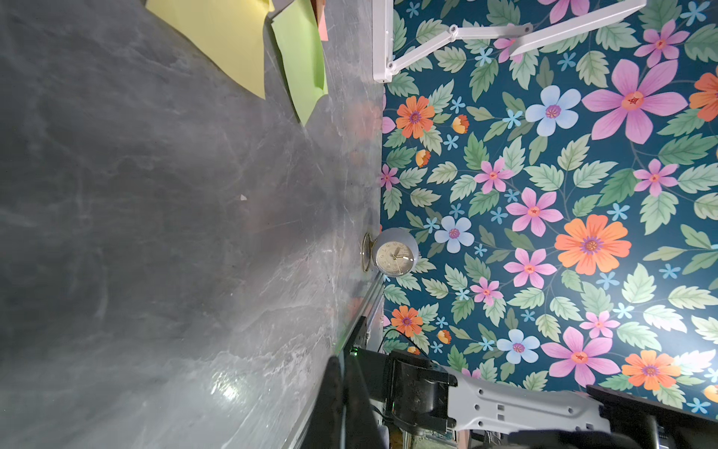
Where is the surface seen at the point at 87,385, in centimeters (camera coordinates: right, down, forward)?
(-10.0, 5.8, 9.7)

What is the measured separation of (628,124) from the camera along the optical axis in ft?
1.54

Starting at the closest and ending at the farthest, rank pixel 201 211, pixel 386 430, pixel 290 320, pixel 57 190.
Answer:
pixel 386 430 → pixel 57 190 → pixel 201 211 → pixel 290 320

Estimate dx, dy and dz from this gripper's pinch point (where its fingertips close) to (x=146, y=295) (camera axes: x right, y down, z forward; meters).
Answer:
(-0.092, -0.021, 0.020)

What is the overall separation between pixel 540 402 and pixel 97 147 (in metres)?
0.47

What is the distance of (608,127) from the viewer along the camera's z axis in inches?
18.93

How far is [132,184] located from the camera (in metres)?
0.11

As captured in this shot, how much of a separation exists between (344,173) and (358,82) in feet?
0.47

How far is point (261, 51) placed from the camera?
0.565ft

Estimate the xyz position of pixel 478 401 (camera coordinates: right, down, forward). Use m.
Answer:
(0.166, 0.207, 0.316)

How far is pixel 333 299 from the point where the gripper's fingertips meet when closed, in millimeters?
255

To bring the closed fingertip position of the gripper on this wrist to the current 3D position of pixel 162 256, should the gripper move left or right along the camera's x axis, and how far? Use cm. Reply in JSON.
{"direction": "left", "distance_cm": 8.9}

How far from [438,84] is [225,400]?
2.084 ft

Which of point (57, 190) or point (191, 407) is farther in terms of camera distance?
point (191, 407)

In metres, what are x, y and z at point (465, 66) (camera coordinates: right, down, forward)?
(0.254, -0.322, 0.538)

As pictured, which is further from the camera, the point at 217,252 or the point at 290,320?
the point at 290,320

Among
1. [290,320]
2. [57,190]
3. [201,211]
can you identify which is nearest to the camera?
[57,190]

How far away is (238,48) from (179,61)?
0.142 feet

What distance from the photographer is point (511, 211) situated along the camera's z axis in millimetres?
566

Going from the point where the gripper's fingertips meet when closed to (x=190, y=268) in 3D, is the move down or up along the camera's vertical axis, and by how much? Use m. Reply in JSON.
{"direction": "up", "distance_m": 0.029}

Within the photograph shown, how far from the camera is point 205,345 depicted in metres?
0.15

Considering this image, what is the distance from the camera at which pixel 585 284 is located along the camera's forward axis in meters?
0.55

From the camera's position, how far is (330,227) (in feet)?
1.04

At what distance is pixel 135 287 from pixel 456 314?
0.70 metres

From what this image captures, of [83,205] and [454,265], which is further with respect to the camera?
[454,265]

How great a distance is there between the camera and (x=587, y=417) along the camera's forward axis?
300 mm

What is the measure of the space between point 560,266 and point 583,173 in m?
0.19
